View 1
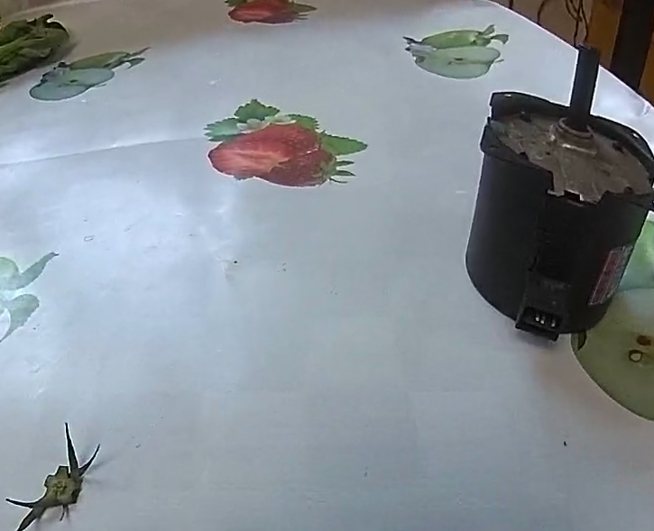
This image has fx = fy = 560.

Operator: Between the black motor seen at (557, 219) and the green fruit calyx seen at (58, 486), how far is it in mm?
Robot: 158 millimetres
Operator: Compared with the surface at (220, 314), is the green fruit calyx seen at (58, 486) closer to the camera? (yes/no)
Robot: yes
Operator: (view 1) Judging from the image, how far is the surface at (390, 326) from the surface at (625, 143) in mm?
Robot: 107 millimetres
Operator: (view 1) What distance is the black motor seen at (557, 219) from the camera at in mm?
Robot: 152 millimetres
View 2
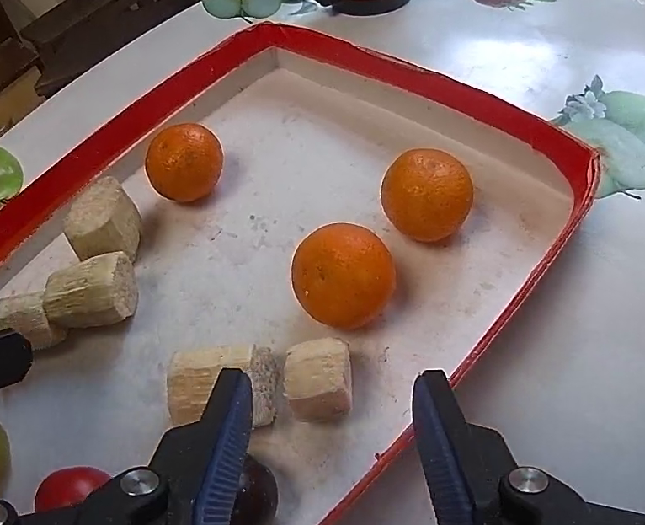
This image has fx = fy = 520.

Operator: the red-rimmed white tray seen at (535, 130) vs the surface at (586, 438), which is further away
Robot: the red-rimmed white tray seen at (535, 130)
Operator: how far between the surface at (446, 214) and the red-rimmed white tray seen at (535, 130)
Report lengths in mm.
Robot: 55 millimetres
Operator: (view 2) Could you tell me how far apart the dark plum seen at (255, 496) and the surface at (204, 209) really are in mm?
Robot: 135 millimetres
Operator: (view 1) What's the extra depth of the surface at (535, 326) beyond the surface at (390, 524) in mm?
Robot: 43 millimetres
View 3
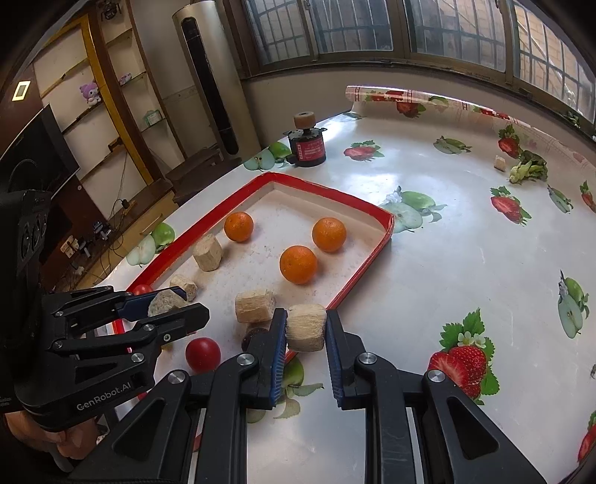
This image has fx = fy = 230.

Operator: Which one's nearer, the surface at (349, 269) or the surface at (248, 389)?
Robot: the surface at (248, 389)
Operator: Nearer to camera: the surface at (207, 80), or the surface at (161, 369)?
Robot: the surface at (161, 369)
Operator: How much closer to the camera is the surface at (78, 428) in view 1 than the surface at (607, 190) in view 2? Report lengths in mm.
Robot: 57 millimetres
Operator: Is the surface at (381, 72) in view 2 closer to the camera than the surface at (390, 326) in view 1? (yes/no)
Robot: no
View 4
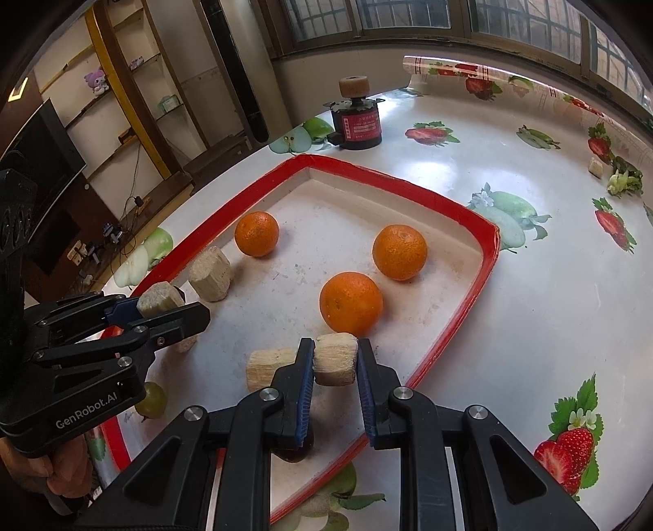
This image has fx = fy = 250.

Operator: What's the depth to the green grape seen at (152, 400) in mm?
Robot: 122 millimetres
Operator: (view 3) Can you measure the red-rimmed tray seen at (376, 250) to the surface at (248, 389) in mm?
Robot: 158 millimetres
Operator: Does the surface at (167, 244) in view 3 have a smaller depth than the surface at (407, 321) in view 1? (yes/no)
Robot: no
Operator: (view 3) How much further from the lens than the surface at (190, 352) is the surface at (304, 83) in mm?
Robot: 1122 millimetres
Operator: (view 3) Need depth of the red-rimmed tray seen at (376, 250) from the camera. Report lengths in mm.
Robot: 192 millimetres
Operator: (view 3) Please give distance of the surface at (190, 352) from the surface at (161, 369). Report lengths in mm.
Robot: 64 millimetres
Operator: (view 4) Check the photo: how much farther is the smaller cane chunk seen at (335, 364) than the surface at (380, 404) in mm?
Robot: 33 millimetres
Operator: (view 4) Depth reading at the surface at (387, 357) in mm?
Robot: 134 millimetres
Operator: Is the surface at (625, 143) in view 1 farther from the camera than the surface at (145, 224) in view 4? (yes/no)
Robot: no
